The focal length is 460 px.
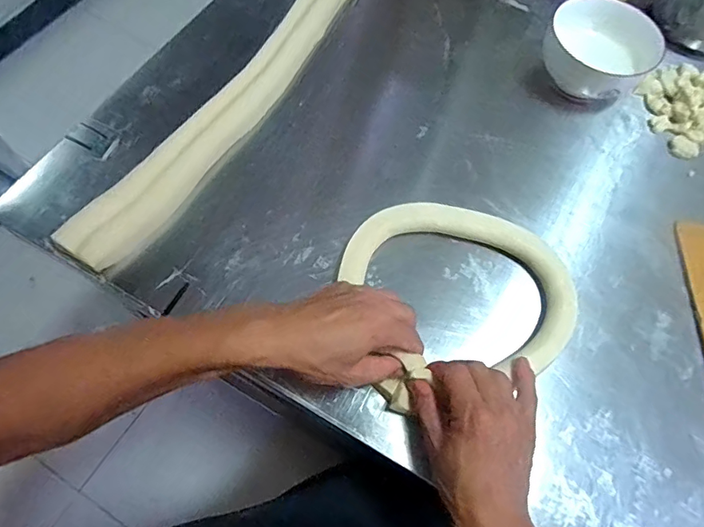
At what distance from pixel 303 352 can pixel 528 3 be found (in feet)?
2.145

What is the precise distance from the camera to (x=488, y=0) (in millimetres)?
703

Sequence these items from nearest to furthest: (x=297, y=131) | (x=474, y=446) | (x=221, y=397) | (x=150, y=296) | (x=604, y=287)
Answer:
(x=474, y=446) < (x=150, y=296) < (x=604, y=287) < (x=297, y=131) < (x=221, y=397)

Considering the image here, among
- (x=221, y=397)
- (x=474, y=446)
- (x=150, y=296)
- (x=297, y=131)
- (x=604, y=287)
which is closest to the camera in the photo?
(x=474, y=446)

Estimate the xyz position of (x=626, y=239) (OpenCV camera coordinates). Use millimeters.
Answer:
(318, -27, 542)

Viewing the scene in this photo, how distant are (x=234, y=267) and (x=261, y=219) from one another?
0.064 m

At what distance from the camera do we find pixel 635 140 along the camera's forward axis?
615mm

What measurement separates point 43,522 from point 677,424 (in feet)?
4.211

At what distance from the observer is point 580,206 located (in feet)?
1.841

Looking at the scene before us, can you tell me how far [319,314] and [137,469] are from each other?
3.488 ft

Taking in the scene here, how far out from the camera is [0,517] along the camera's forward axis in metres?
1.016

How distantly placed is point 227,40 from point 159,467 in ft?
3.426

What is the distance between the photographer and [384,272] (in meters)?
0.496

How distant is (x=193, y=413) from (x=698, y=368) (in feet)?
3.639

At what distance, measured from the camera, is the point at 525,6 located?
0.701 meters

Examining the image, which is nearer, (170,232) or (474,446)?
(474,446)

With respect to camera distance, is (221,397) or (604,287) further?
(221,397)

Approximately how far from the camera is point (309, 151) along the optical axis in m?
0.563

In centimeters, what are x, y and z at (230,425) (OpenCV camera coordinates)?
(-32.9, 43.6, 122.0)

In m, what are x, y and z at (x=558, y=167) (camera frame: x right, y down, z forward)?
(0.261, -0.122, 0.591)

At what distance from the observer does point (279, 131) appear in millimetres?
572

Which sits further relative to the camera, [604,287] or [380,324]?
[604,287]

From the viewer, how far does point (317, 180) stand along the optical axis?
0.543 m
